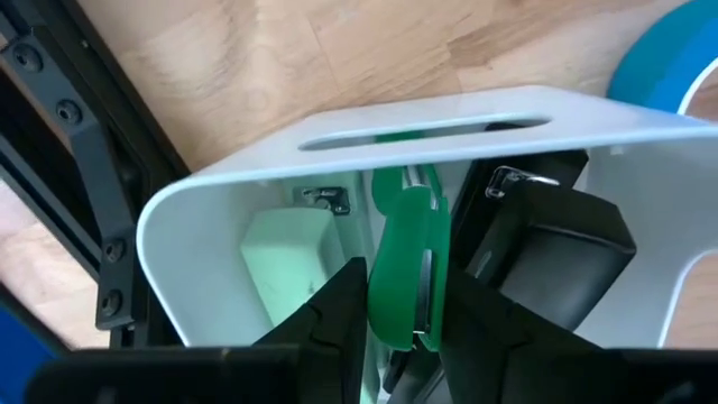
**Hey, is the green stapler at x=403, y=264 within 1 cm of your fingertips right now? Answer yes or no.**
no

